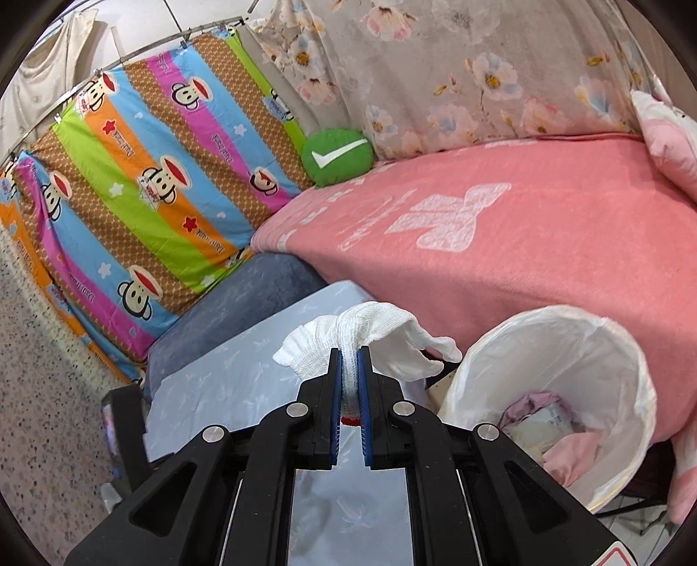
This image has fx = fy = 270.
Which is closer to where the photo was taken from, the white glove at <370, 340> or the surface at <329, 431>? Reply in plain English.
Between the white glove at <370, 340> and the surface at <329, 431>, the lens is nearest to the surface at <329, 431>.
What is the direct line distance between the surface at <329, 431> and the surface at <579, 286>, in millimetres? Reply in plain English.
The 3D distance between the surface at <329, 431> and the surface at <579, 286> comes to 332 mm.
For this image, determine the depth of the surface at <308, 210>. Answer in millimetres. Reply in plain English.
The range from the camera to the surface at <308, 210> is 1051 mm.
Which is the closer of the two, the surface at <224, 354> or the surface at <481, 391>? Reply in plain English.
The nearer to the camera, of the surface at <224, 354> and the surface at <481, 391>, is the surface at <481, 391>.
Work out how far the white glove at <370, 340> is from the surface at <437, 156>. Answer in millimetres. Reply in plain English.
distance from the white glove at <370, 340> to the surface at <437, 156> is roughly 948 mm
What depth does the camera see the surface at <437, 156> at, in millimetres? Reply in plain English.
In this image, the depth of the surface at <437, 156> is roughly 859 mm.
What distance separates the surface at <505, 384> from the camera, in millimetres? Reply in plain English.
The distance from the camera to the surface at <505, 384> is 333 mm.
